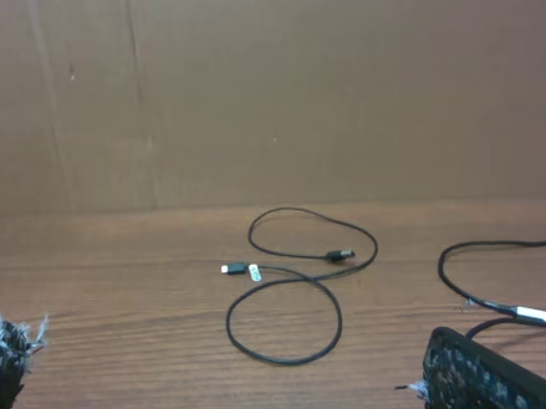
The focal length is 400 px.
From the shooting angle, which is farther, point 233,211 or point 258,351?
point 233,211

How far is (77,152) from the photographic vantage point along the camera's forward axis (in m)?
0.605

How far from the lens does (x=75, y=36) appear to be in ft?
1.761

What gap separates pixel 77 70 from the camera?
1.823ft

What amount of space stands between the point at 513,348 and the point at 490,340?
17 millimetres

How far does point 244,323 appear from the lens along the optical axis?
39.9 centimetres

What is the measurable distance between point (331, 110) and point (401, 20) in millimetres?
144

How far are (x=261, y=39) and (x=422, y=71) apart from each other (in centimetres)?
22.6

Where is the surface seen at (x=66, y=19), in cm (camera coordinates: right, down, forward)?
(-28.6, -25.8, 52.7)

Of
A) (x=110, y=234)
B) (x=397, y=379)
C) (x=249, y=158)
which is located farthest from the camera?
(x=249, y=158)

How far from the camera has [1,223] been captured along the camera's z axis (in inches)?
24.31

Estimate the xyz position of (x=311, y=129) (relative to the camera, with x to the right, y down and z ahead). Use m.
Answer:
(0.055, -0.110, 0.604)

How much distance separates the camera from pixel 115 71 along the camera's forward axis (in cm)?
55.9

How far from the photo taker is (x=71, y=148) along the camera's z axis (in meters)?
0.602

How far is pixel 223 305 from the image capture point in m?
0.425

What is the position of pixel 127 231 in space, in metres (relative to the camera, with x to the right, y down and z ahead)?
(-0.215, 0.041, 0.579)

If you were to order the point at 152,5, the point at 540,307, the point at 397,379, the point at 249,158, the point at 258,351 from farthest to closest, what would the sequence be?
1. the point at 249,158
2. the point at 152,5
3. the point at 540,307
4. the point at 258,351
5. the point at 397,379

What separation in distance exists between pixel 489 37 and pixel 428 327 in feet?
1.318

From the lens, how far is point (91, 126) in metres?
0.590

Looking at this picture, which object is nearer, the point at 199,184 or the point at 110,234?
the point at 110,234

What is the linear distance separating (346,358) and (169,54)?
0.447m

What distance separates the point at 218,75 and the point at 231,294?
0.311 metres

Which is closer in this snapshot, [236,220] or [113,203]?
[236,220]
